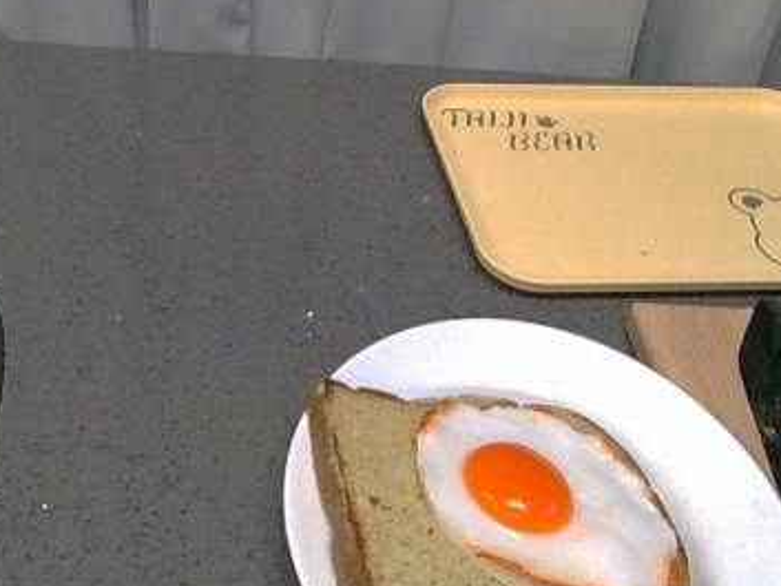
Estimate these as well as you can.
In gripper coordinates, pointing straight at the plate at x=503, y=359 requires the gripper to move down.
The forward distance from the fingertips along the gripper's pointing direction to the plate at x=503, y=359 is 24.0 centimeters.
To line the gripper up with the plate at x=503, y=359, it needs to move 9.5 centimeters to the right.
